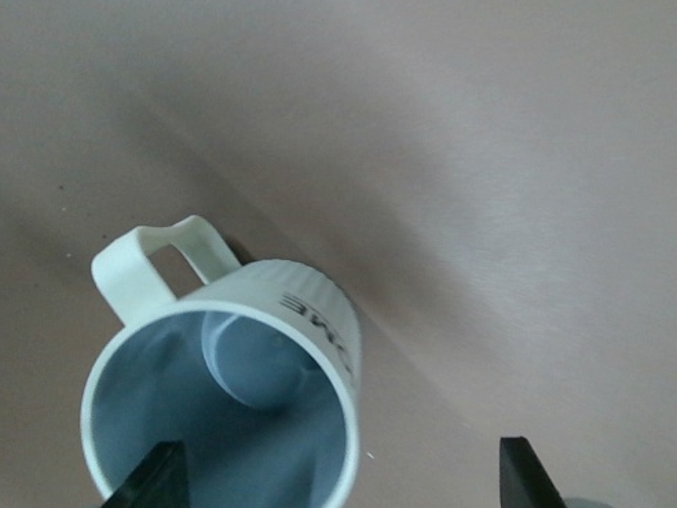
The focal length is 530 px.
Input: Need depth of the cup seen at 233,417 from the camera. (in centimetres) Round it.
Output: 23 centimetres
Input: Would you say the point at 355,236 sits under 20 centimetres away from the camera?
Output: no
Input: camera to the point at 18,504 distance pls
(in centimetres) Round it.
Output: 27 centimetres
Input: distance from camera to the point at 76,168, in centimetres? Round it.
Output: 24 centimetres
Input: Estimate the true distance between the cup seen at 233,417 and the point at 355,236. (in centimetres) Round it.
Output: 9 centimetres
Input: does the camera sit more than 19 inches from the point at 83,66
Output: no
